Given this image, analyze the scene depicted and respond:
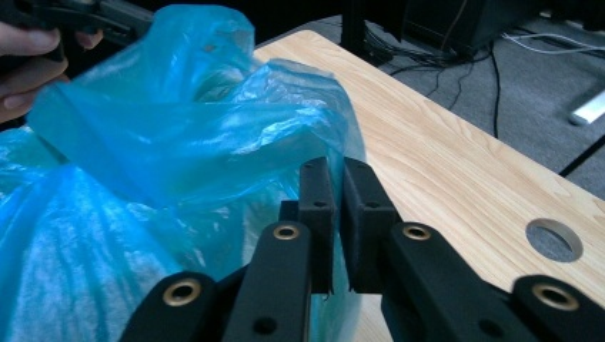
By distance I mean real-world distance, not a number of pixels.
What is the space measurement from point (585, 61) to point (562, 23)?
1.231ft

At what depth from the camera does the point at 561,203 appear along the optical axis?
344mm

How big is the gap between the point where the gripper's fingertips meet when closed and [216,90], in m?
0.118

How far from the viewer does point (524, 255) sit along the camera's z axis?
0.311 m

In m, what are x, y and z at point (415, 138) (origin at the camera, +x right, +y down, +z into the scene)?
(0.157, -0.045, 0.424)

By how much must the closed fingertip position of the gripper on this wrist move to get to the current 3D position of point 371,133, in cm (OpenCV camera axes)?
(9.1, -6.3, 32.6)

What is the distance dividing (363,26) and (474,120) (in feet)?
2.235

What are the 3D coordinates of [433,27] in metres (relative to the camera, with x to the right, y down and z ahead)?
(0.638, -0.699, 1.490)

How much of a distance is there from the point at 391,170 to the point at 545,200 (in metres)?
0.172

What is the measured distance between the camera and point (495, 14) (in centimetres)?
141.3

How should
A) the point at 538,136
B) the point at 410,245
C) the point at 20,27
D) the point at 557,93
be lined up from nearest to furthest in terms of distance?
the point at 410,245 < the point at 20,27 < the point at 538,136 < the point at 557,93

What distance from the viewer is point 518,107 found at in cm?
130.3

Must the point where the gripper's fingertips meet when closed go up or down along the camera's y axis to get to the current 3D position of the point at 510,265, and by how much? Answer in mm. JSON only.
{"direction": "down", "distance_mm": 85}

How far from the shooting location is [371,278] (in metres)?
0.081

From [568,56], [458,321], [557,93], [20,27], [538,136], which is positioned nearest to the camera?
[458,321]

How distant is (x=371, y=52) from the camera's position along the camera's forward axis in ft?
5.290

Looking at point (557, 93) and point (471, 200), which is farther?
point (557, 93)

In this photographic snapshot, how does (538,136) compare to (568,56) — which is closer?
(538,136)

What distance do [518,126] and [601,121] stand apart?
305 millimetres

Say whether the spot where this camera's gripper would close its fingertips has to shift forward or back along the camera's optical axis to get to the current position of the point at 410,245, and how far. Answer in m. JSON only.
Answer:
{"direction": "back", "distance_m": 0.045}

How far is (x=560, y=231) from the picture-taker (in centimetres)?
32.4

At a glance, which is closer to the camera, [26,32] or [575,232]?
[26,32]

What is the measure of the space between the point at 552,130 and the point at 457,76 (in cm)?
46.7

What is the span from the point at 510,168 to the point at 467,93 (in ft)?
3.870

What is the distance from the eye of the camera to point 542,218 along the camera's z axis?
1.096 ft

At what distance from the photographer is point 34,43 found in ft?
0.598

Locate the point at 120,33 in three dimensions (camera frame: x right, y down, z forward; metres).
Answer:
(-0.119, -0.091, 0.203)
